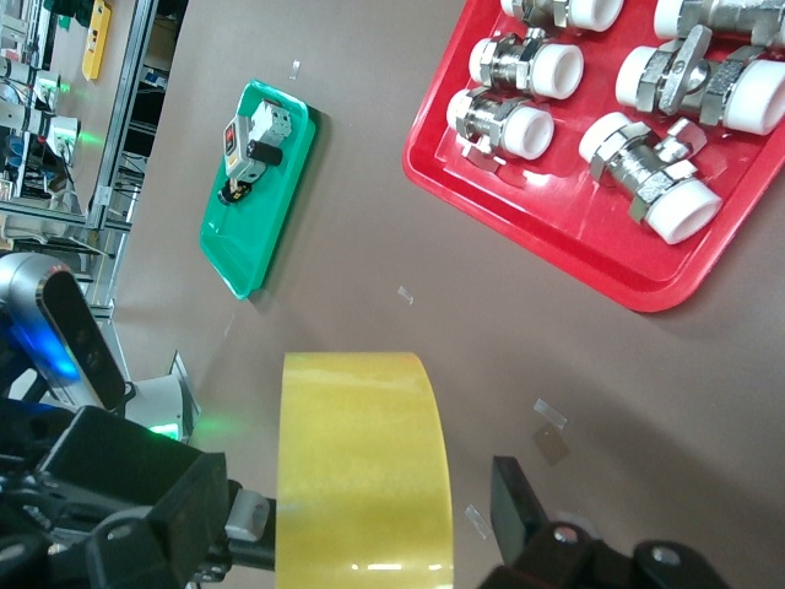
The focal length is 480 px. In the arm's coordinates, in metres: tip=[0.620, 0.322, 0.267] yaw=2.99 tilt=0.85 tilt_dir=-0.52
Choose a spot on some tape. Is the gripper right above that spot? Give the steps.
Tape: at (362, 454)
Spot straight below the gripper: (364, 469)
Offset right in the image ~ 0.009 m
Offset up in the image ~ 0.007 m
Image right, in the arm's axes = (cos(yaw), sin(yaw)) = (cos(2.99), sin(2.99)) = (-0.989, 0.151)
Image up, in the arm's axes = (-sin(yaw), cos(yaw)) = (-0.151, -0.989)
Move = offset right * image right + offset up * image up = 0.009 * (-0.989, 0.151) + 0.007 * (-0.151, -0.989) = (-0.010, -0.006) m
New position = tip + move = (0.620, 0.322) + (-0.010, -0.006) = (0.610, 0.316) m
Length of the move = sqrt((-0.010)**2 + (-0.006)**2) = 0.012 m
Lined up (within 0.02 m)? 0.012 < 0.02, so yes
